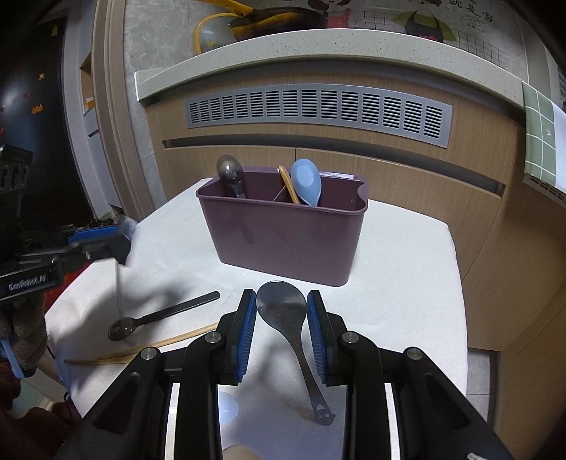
Query: Depth of pixel column 321, row 189 from the viewer (cm)?
Result: Estimated at 25 cm.
Query: Straight-line distance, pixel column 397, row 249 to the point at column 283, row 311 (cm)?
Result: Best guess: 24 cm.
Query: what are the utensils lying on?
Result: a white tabletop
Query: Is the distance from the camera to the point at column 283, row 311 greater than the distance to pixel column 397, row 249? Yes or no?
Result: no
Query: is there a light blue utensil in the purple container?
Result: yes, there is
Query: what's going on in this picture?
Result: a robot gripper with black and blue fingers is over a metal serving utensil on a white table, with a purple utensil bin and other utensils nearby.
